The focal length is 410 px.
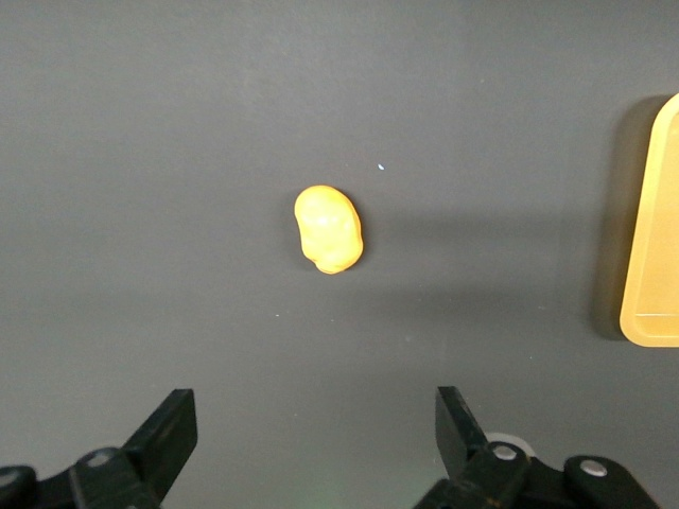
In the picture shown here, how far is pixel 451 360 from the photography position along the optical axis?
499 millimetres

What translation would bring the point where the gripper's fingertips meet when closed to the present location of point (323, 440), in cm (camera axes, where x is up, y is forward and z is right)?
(-18.3, 38.9, -1.6)

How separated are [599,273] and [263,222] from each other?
0.38 m

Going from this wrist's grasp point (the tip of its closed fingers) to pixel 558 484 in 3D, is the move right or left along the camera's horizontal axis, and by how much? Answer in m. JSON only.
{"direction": "right", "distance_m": 0.063}

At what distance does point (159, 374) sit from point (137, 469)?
0.48 meters

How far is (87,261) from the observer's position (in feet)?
1.64

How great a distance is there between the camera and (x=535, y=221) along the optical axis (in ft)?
1.44

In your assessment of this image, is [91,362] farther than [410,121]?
Yes

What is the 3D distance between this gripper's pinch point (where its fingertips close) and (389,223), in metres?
0.31

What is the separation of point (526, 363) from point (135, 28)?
0.57 metres

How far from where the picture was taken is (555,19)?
0.38 m

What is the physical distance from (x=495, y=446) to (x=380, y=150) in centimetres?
36.2

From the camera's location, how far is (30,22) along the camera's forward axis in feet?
1.38

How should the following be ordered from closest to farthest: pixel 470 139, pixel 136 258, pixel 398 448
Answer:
1. pixel 470 139
2. pixel 136 258
3. pixel 398 448

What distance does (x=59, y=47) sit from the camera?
1.398 feet

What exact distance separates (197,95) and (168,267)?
20.2cm

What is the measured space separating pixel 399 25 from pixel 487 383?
41.3cm

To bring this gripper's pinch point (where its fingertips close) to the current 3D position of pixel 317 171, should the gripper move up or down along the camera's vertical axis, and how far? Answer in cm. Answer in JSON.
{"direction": "up", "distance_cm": 15.7}

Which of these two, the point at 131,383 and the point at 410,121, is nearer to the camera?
the point at 410,121

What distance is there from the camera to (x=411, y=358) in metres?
0.50

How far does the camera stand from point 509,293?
0.47 meters

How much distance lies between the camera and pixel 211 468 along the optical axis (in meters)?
0.59

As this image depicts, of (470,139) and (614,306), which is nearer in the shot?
(470,139)

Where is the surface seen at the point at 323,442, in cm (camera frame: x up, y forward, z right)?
(-24.9, 55.5, -2.7)

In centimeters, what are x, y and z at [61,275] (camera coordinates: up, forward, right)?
(-2.0, 51.0, -35.3)

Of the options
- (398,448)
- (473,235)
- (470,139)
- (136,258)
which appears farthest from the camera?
(398,448)

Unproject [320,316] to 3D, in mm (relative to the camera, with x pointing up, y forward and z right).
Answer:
(-69, 497, -26)
